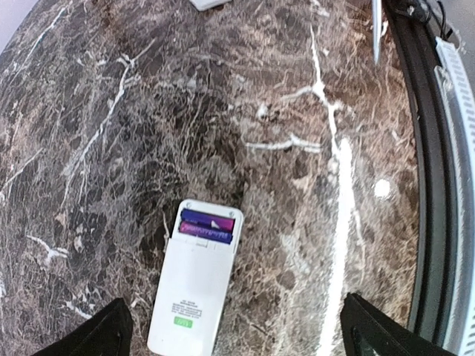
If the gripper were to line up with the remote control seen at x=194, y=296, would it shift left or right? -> left
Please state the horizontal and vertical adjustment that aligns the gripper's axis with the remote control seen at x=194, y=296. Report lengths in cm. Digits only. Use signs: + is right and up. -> (-3.2, -7.1)
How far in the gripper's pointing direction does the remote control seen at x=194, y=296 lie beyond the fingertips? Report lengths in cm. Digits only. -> 6.8
